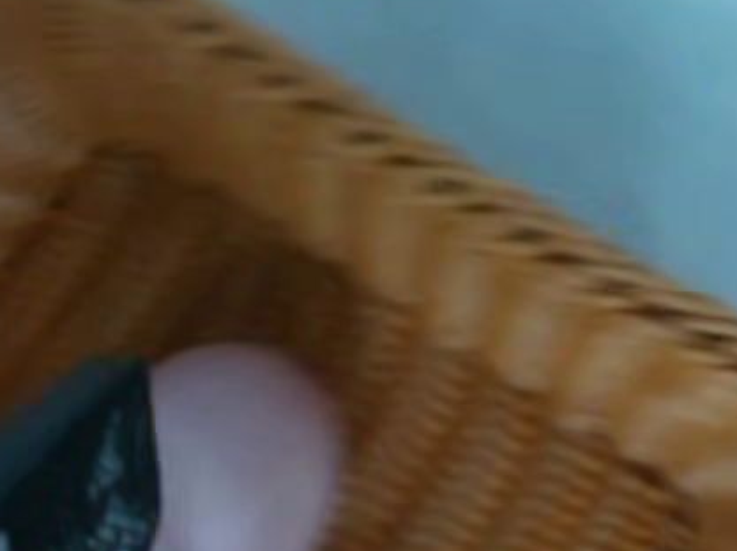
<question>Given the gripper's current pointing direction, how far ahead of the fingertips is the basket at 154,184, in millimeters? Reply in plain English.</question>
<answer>In the gripper's forward direction, the gap from the tips to the basket at 154,184 measures 192 millimeters.</answer>
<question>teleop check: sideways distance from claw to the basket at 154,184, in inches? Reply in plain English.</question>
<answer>With respect to the gripper tips, the lateral displacement of the basket at 154,184 is 4.1 inches left.</answer>
